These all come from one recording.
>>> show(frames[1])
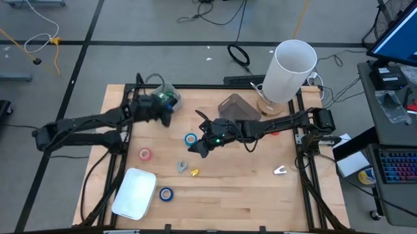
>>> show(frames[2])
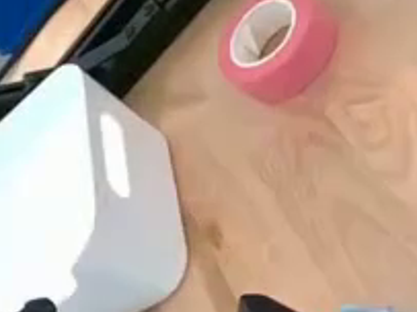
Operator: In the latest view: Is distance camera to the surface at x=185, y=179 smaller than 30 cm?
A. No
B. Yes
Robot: A.
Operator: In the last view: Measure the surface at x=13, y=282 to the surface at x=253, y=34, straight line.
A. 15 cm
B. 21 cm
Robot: B.
